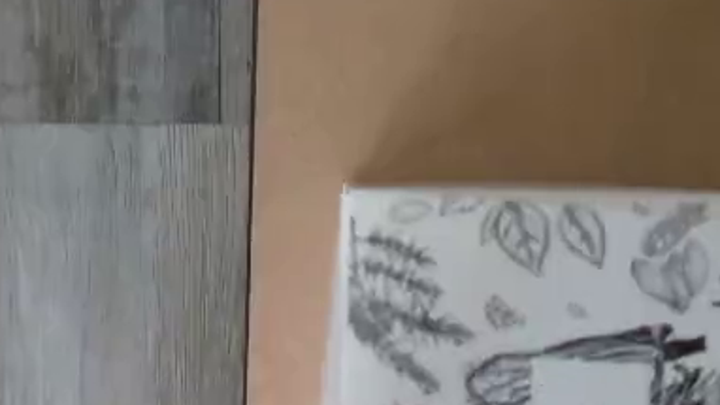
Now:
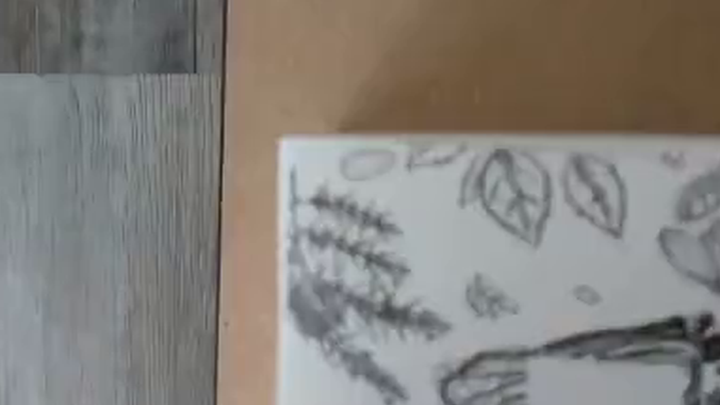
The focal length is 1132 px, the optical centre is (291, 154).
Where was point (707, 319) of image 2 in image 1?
[667, 328]
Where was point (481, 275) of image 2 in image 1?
[497, 296]
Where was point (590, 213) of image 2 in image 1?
[579, 249]
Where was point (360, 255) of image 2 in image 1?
[404, 280]
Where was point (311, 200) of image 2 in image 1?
[367, 238]
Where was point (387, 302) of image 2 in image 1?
[425, 316]
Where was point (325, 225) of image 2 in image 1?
[377, 257]
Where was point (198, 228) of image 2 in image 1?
[222, 265]
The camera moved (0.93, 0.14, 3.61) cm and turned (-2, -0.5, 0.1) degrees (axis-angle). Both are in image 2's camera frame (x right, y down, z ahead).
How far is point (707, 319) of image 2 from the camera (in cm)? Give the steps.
Same point in image 1: (667, 328)
Lens distortion: small
Corrected for the turn = (667, 328) rotated by (2, 0.5, -0.1) degrees = (676, 288)
Disparity in x = 676 - 707 = -31 px
Pixels from centre = 676 - 291 = 385 px
Depth = (focal length * move right - pixels from centre * move ahead) / disparity = (1132 * 0.93 - 385 * 3.61) / (-31) = (1052.76 - 1389.85) / (-31) = -337.09 / (-31) = 10.9 cm
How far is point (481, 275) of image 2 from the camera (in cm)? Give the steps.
Same point in image 1: (497, 296)
Lens distortion: small
Corrected for the turn = (497, 296) rotated by (2, 0.5, -0.1) degrees = (507, 256)
Disparity in x = 507 - 481 = 26 px
Pixels from centre = 507 - 291 = 216 px
Depth = (focal length * move right - pixels from centre * move ahead) / disparity = (1132 * 0.93 - 216 * 3.61) / 26 = (1052.76 - 779.76) / 26 = 273 / 26 = 10.5 cm
